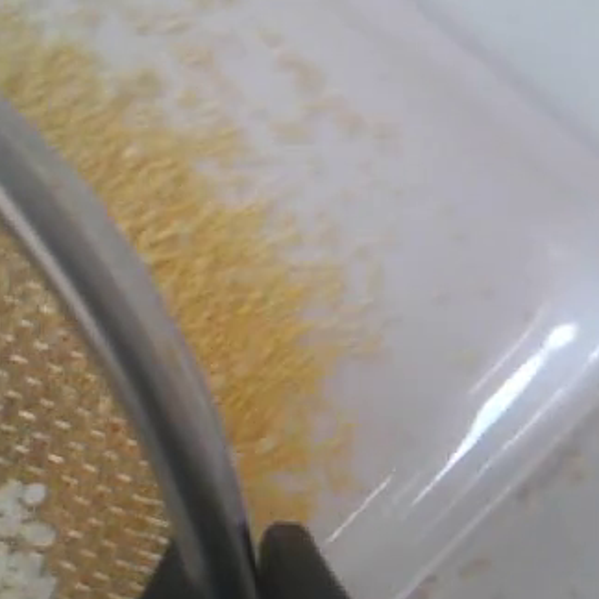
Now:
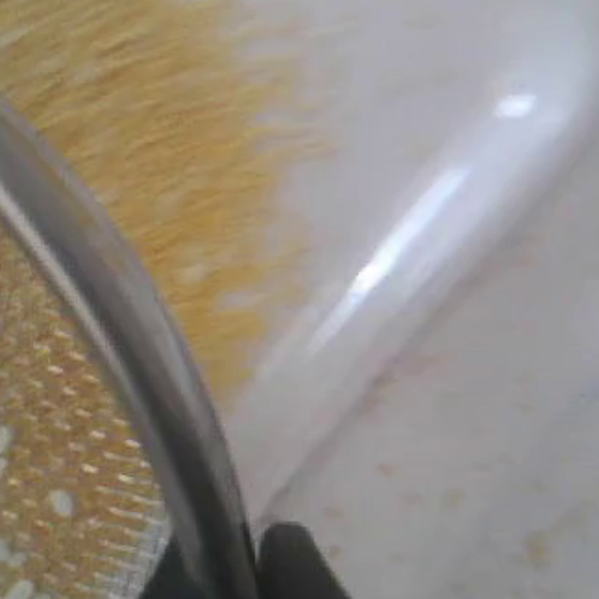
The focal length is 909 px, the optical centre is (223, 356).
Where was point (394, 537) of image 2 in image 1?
out of view
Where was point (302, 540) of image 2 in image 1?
on the gripper
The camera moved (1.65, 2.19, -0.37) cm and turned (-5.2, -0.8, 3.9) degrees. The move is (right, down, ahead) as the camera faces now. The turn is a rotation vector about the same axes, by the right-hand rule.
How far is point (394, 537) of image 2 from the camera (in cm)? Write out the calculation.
Same point in image 1: out of view, so can't triangulate
Estimated depth ~ 20.7 cm
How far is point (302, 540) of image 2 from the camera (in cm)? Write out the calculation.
Same point in image 1: it moves with the camera, so can't triangulate
Estimated depth ~ 11.0 cm
